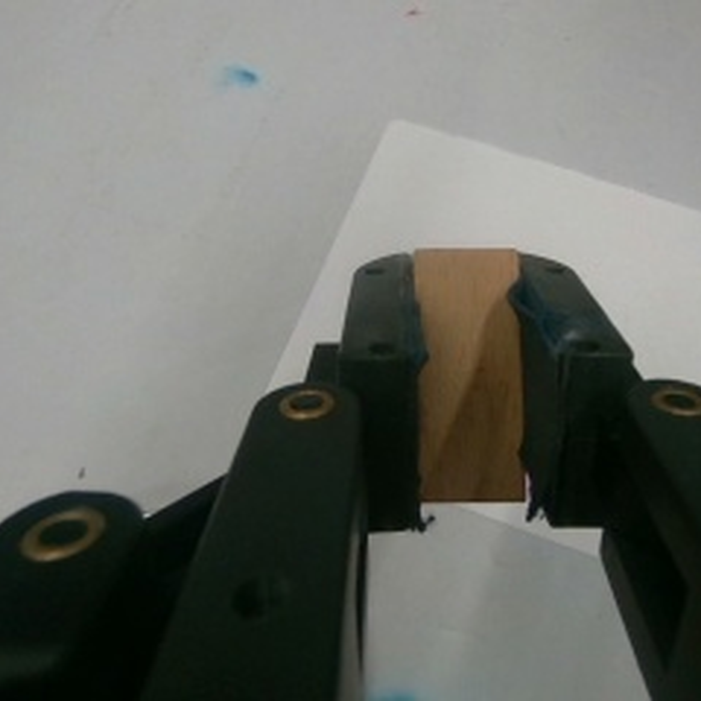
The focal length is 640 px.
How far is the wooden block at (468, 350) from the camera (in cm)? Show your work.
Actual size ≈ 4.0 cm
Opposite edges: (466, 248), (473, 499)
Apparent size = √((473 - 466)² + (499 - 248)²) = 251 px
Depth = focal length × actual size / apparent size = 640 × 4.0 / 251 = 10.2 cm
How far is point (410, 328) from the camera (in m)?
0.089
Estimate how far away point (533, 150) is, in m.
0.193
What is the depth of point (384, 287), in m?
0.099
